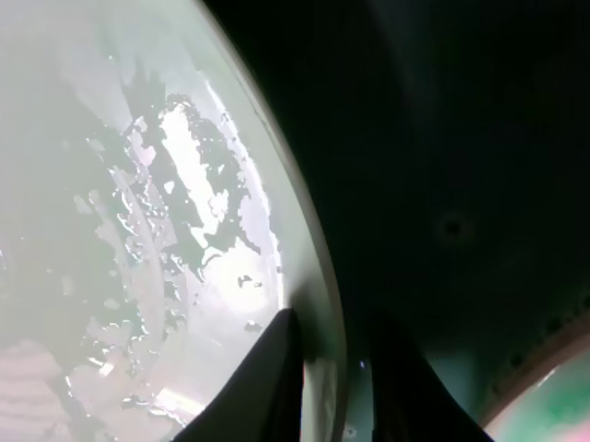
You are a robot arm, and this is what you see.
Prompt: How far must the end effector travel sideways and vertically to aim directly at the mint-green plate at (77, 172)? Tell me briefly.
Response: Jog 0.055 m to the left and 0.026 m up.

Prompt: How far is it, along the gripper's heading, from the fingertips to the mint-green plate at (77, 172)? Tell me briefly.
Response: Estimated 0.025 m.

